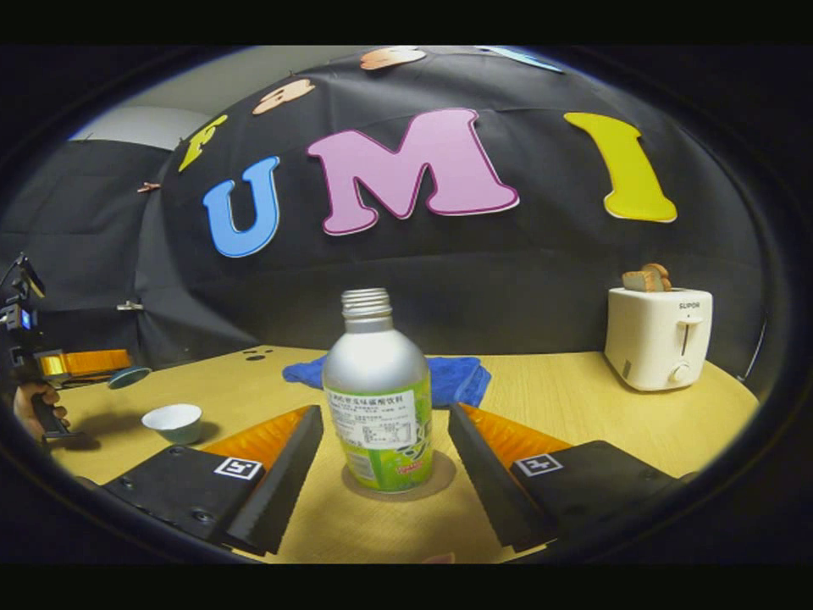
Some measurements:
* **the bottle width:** 0.069 m
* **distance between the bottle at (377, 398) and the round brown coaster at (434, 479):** 0.129 m
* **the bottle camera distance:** 0.144 m
